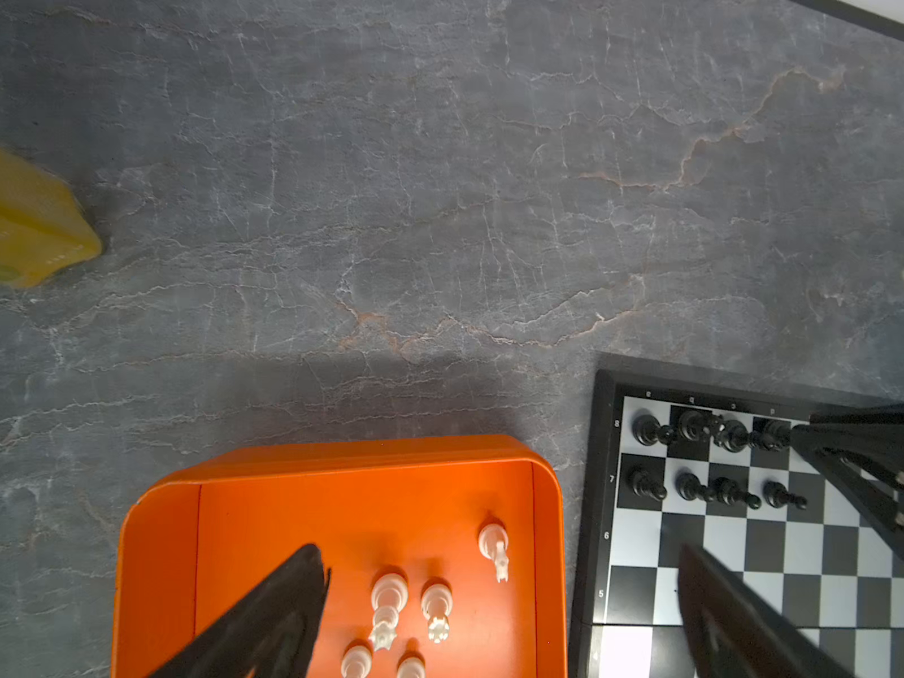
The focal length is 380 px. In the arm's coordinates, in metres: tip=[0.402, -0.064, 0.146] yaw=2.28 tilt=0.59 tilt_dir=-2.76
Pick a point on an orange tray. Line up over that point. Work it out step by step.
Orange tray: at (395, 504)
Where the gripper would land: (451, 456)
Offset right in the picture ≈ -0.032 m
Offset up in the picture ≈ -0.024 m
Picture right, in the arm's axes = (cos(yaw), sin(yaw)) = (cos(2.28), sin(2.28)) = (-0.651, 0.759)
Picture up, in the arm's axes = (-sin(yaw), cos(yaw)) = (-0.759, -0.651)
Move = offset right × picture right + offset up × picture up = -0.032 × (-0.651, 0.759) + (-0.024) × (-0.759, -0.651) = (0.039, -0.009) m
Goal = tip + move = (0.402, -0.064) + (0.039, -0.009) = (0.441, -0.073) m
Distance to move = √(0.039² + (-0.009)²) = 0.040 m
Lined up already (within 0.02 m)? 0.040 ≥ 0.02, so no
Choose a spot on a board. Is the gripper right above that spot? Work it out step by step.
Board: at (817, 563)
Where the gripper would land: (451, 456)
Offset right in the picture ≈ 0.250 m
Offset up in the picture ≈ -0.076 m
Picture right, in the arm's axes = (cos(yaw), sin(yaw)) = (cos(2.28), sin(2.28)) = (-0.651, 0.759)
Picture up, in the arm's axes = (-sin(yaw), cos(yaw)) = (-0.759, -0.651)
Move = offset right × picture right + offset up × picture up = 0.250 × (-0.651, 0.759) + (-0.076) × (-0.759, -0.651) = (-0.105, 0.239) m
Goal = tip + move = (0.402, -0.064) + (-0.105, 0.239) = (0.297, 0.175) m
Distance to move = √((-0.105)² + 0.239²) = 0.261 m
Lined up (within 0.02 m)? 0.261 ≥ 0.02, so no
